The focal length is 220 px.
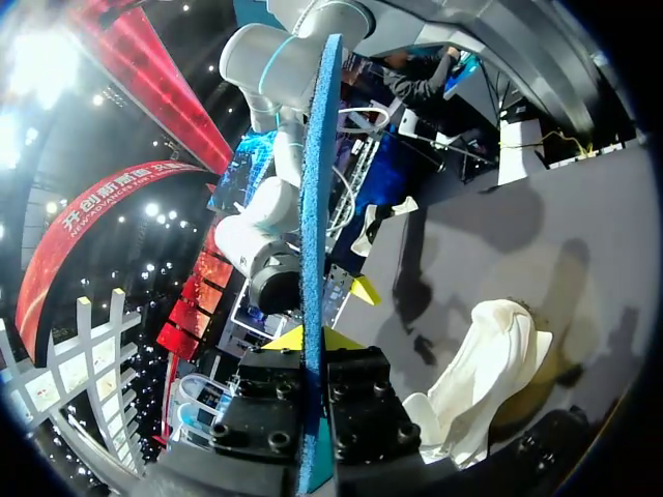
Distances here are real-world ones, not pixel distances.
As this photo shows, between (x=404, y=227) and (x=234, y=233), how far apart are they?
21.54 inches

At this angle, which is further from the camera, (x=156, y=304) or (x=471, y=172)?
(x=156, y=304)

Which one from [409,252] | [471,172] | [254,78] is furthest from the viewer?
[471,172]

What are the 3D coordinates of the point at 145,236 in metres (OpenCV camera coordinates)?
(-4.322, -0.270, 4.018)

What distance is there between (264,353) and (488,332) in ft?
0.726

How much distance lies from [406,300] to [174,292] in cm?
709.5

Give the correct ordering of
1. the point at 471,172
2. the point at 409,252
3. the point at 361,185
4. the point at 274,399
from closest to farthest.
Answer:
the point at 274,399 → the point at 409,252 → the point at 471,172 → the point at 361,185

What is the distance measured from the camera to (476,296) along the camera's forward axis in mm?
298

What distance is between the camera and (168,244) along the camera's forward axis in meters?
4.936

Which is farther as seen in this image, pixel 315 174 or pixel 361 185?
pixel 361 185

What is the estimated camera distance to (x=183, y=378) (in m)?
3.871

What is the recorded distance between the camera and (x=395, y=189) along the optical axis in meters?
2.411

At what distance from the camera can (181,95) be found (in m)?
2.907

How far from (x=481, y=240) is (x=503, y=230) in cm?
5.7

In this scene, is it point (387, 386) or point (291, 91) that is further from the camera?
point (291, 91)

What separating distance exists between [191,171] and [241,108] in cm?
229.5

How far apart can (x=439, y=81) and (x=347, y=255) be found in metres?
1.884

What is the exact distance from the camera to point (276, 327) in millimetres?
5896

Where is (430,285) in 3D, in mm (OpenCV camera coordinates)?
(237, 84, 443)

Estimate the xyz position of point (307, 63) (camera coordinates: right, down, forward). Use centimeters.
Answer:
(-2.3, -25.8, 22.7)

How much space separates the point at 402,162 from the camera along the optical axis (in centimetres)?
239.8

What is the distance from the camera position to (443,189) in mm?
1910

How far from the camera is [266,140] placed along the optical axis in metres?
2.206
